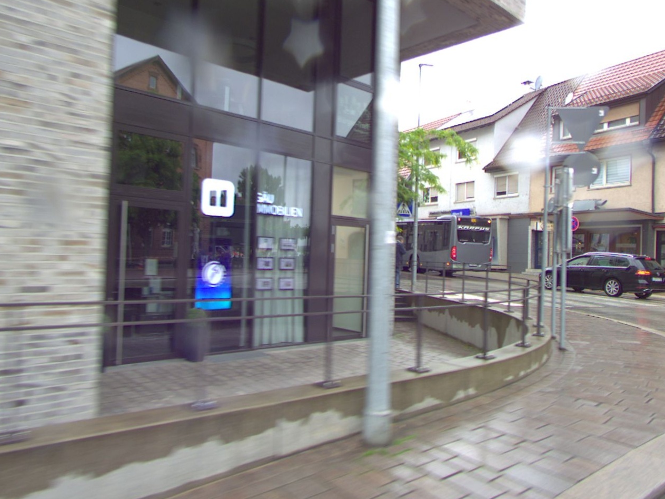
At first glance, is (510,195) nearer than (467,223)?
No

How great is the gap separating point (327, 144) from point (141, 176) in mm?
3663

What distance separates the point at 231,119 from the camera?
9011mm

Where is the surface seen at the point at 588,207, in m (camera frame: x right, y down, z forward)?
(11.61, -1.85, 24.14)

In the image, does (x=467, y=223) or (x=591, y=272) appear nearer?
(x=591, y=272)

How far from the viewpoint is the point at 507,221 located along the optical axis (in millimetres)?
30628

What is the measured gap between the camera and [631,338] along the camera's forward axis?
26.8 ft

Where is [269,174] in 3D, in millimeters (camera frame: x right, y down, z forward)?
(-1210, -1388, 10040)

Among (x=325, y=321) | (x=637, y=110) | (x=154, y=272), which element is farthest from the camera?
(x=637, y=110)

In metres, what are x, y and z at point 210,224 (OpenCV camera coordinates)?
(-3.28, -0.65, 13.95)

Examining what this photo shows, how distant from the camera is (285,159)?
33.4 feet

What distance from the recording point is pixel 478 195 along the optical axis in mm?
33058

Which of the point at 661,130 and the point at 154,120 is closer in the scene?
the point at 154,120

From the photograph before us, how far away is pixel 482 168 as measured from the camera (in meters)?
32.8

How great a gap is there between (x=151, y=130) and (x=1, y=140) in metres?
4.12

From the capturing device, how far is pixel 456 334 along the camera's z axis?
12091 mm

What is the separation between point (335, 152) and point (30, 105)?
7138mm

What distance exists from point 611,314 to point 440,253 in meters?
15.1

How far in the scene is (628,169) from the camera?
984 inches

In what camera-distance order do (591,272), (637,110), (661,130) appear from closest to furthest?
(591,272) < (661,130) < (637,110)

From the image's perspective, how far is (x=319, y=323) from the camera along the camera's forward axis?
10.4 meters

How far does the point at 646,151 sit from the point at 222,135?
22239 millimetres

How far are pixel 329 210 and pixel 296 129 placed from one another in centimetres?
170
